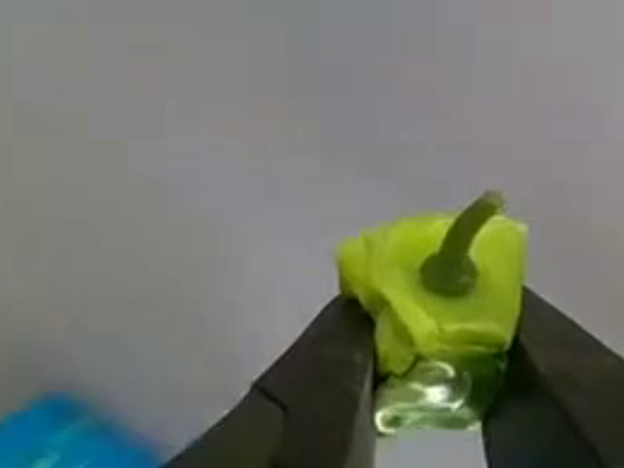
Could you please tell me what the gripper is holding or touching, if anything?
The gripper is holding a yellow-green, pepper-like item with a green stem.

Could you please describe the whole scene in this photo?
A dark two-fingered gripper holds a yellow-green item with a green stem, which looks like a toy bell pepper, above a plain greyish surface. A blurry bright blue object is partly visible in the lower left corner.

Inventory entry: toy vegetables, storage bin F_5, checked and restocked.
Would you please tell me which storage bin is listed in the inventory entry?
The storage bin listed is F_5.

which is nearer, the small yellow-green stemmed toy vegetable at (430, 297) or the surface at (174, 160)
the small yellow-green stemmed toy vegetable at (430, 297)

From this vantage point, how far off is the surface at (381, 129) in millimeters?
~219 mm

